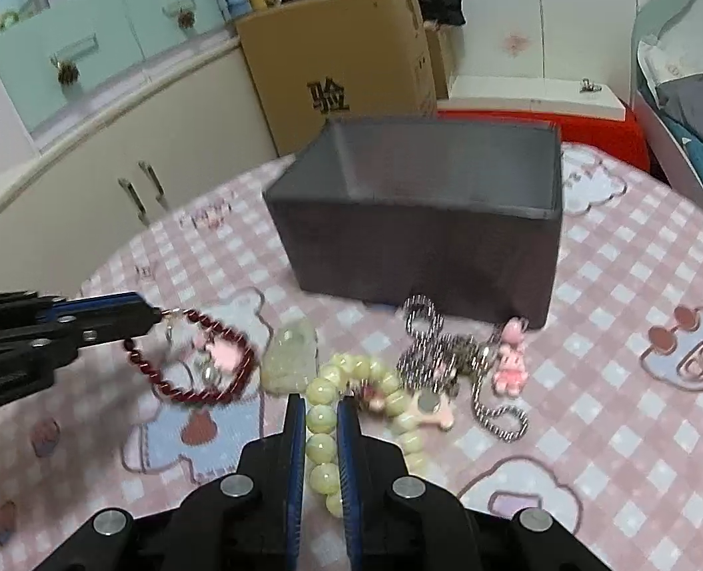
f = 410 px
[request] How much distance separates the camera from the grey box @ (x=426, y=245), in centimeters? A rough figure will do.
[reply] 18cm.
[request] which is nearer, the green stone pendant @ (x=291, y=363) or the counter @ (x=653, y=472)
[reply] The counter.
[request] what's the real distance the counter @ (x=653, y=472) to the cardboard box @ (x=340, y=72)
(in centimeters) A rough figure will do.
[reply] 105cm.
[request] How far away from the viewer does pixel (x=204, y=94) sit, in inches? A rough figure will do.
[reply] 36in.
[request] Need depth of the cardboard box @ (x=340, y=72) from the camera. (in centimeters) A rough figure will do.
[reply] 96cm.
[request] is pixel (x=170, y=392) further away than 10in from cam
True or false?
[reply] False.
